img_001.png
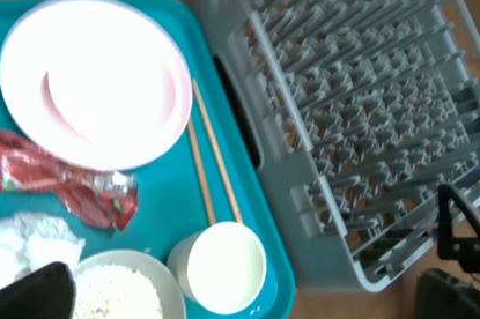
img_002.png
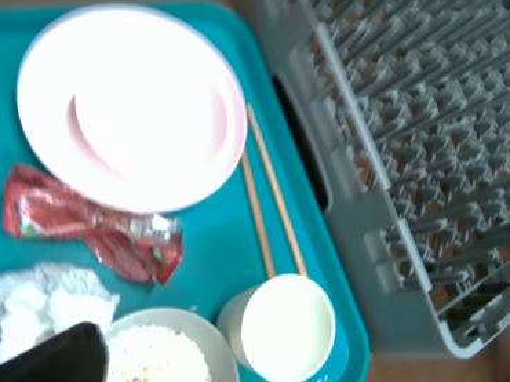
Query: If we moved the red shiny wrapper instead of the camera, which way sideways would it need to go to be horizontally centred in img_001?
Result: right
